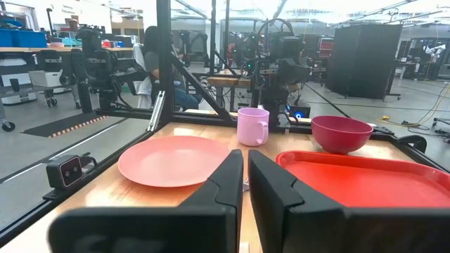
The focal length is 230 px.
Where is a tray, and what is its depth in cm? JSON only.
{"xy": [363, 182], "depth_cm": 46.5}
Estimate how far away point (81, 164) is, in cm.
45.3
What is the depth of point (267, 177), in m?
0.079
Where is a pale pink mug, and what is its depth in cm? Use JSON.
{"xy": [252, 116], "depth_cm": 60.3}
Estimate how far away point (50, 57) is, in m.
3.299
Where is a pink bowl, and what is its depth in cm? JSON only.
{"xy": [341, 133], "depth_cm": 55.7}
